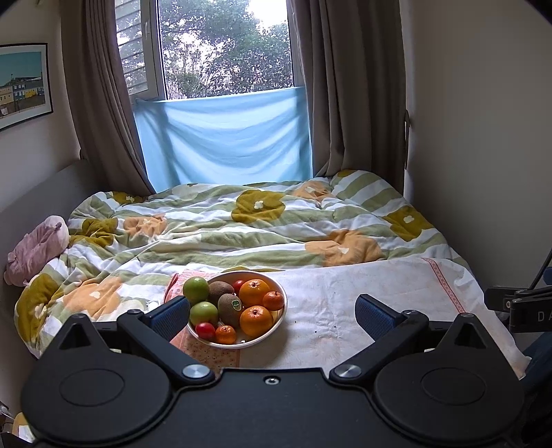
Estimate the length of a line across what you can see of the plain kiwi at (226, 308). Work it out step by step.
Physical size ≈ 4.6 cm
Edge pixels: (217, 306), (241, 313)
Apparent size = √((241 − 217)² + (313 − 306)²) = 25 px
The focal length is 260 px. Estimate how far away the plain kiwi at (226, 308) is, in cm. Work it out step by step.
Depth = focal length × physical size ÷ apparent size = 260 × 4.6 ÷ 25 = 47.8 cm
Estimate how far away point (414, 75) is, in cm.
100.8
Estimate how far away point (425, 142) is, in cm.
111.6
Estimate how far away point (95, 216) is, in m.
1.195
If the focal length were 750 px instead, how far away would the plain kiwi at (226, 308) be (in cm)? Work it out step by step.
Depth = focal length × physical size ÷ apparent size = 750 × 4.6 ÷ 25 = 138.0 cm
